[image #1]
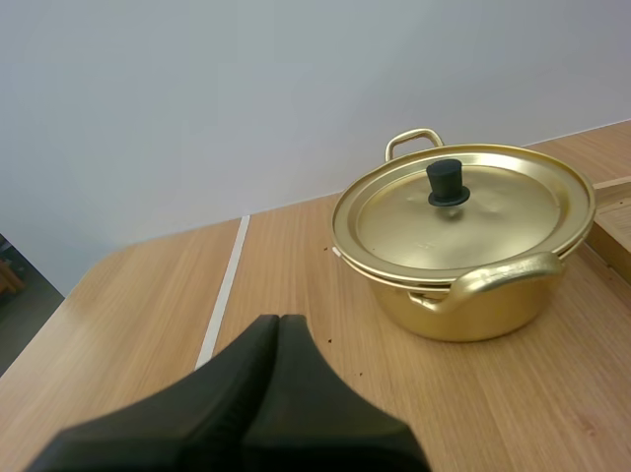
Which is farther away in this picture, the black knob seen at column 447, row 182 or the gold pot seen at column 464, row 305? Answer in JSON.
{"result": "black knob"}
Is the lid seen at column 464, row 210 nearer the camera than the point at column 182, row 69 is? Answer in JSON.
{"result": true}
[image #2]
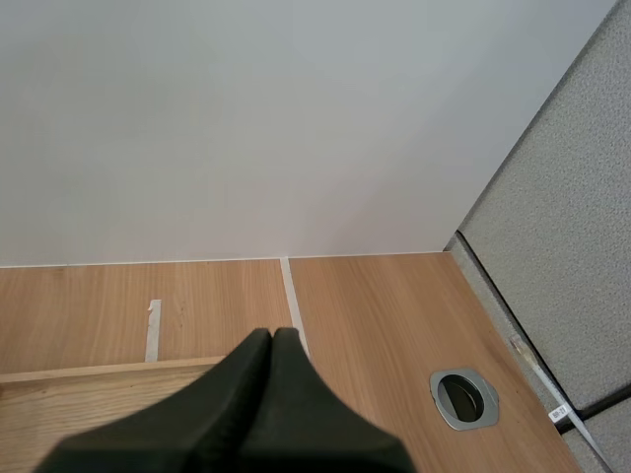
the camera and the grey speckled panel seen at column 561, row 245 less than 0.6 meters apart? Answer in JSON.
{"result": true}
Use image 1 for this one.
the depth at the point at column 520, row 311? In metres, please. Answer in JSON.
{"result_m": 0.229}
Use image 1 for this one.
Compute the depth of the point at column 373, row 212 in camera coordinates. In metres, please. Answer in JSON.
{"result_m": 0.288}
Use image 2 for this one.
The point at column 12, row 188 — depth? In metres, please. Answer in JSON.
{"result_m": 0.369}
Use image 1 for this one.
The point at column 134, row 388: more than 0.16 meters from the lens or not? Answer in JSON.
{"result": true}
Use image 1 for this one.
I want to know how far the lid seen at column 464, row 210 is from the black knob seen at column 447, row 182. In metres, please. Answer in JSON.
{"result_m": 0.021}
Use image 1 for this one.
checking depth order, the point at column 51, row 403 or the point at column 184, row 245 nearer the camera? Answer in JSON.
{"result": "point at column 51, row 403"}
